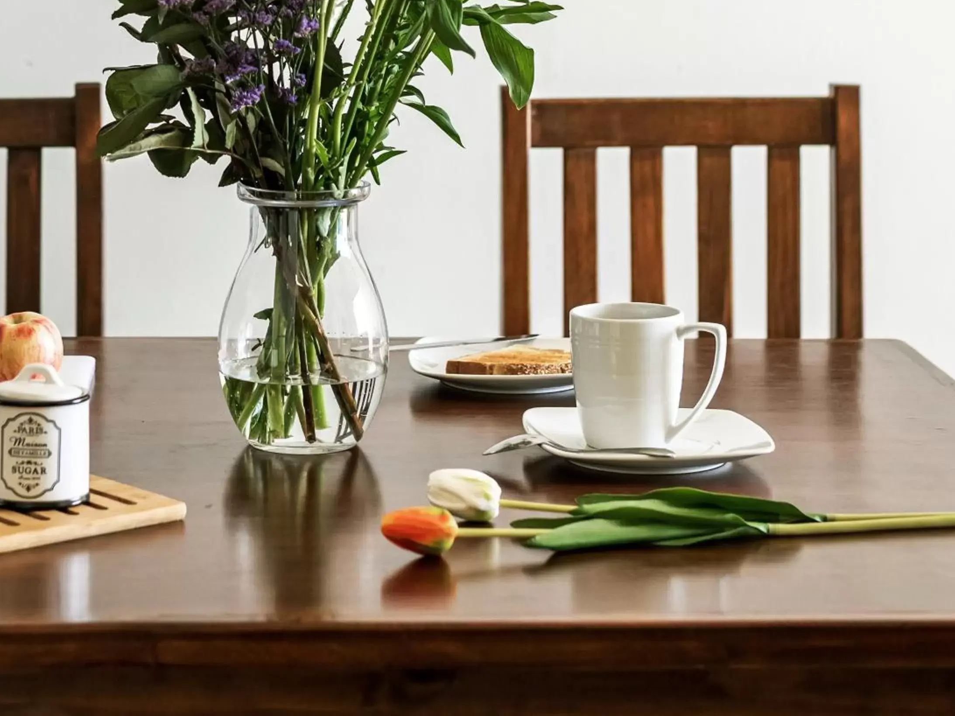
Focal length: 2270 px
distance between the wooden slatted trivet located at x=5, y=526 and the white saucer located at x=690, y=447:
0.48 m.
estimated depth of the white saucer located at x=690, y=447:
1.55 m.
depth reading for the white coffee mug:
1.52 m.
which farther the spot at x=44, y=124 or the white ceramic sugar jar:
The spot at x=44, y=124.
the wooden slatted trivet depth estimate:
1.39 m.
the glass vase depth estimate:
1.54 m.
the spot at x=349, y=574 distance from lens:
1.34 m.
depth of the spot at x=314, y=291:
1.55 m.
